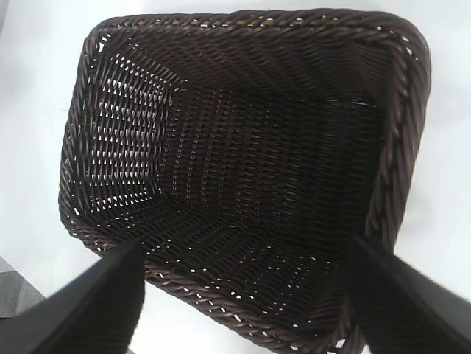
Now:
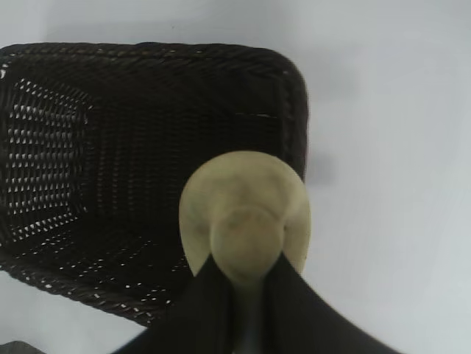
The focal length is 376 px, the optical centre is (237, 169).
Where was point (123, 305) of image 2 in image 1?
[187, 289]
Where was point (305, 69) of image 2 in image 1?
hidden
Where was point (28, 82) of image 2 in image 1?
[122, 58]
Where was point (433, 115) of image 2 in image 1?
out of view
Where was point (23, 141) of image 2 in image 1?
[112, 116]
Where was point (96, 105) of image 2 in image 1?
[181, 87]
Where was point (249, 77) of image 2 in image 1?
[356, 49]
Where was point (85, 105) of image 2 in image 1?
[171, 87]
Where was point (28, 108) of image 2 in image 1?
[119, 83]
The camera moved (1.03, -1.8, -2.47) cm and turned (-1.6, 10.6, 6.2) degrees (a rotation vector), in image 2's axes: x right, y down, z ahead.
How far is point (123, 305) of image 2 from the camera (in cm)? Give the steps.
Same point in image 1: (187, 289)
Lens distortion: small
With the camera's turn undone = (187, 289) rotated by (1.6, -10.6, -6.2) degrees = (128, 291)
Shift in y = 291 − 305 = -14 px
Pixels from centre = 291 − 169 = 122 px
Depth = (focal length × move down − pixels from centre × move ahead) / shift = (376 × (-1.8) − 122 × (-2.47)) / (-14) = (-676.8 − (-301.34)) / (-14) = -375.46 / (-14) = 26.8 cm
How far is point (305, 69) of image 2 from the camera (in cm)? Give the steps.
Same point in image 1: hidden, so can't triangulate
Depth ≈ 32.0 cm
